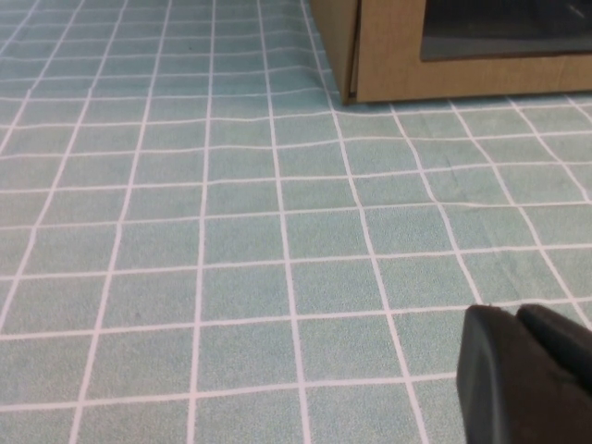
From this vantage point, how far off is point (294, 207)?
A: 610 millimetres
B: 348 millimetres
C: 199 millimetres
B

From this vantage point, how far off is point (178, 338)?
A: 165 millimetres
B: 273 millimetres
B

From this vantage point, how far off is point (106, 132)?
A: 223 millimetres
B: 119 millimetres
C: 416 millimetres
C

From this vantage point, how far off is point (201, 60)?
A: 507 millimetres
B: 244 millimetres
A

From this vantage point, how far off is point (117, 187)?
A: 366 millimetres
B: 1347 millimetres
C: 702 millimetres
A

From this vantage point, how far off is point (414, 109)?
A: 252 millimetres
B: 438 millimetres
B

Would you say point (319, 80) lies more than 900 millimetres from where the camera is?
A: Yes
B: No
B

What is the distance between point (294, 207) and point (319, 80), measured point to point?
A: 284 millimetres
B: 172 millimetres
B

